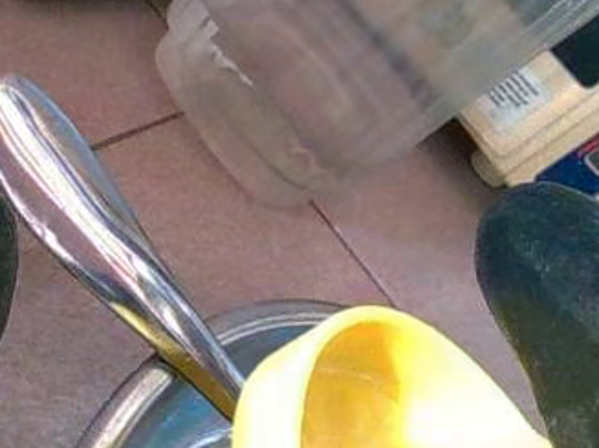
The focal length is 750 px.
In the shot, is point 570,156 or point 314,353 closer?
point 314,353

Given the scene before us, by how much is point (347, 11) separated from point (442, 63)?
1.27 inches

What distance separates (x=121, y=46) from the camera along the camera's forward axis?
0.222 metres

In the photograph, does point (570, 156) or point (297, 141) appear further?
point (570, 156)

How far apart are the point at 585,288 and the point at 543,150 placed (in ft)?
0.731

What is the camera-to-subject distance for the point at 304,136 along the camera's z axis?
222mm

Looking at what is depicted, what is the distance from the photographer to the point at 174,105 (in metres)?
0.226

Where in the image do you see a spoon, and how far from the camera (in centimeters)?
(98, 242), 11.7 centimeters

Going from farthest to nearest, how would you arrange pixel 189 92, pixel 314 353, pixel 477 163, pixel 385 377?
pixel 477 163 > pixel 189 92 > pixel 385 377 > pixel 314 353

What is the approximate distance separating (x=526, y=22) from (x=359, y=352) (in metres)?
0.110

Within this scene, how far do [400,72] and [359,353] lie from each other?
109 mm

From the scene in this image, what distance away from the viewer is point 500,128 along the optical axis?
0.295m

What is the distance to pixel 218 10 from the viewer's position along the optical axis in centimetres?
20.7

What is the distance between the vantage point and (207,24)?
20.9 cm

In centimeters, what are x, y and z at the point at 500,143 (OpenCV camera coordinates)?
(7.8, -3.2, 29.8)

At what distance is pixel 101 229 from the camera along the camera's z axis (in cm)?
11.7

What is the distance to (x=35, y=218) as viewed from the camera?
11.5 centimetres

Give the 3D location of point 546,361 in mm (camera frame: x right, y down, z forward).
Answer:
(28, 15, 89)
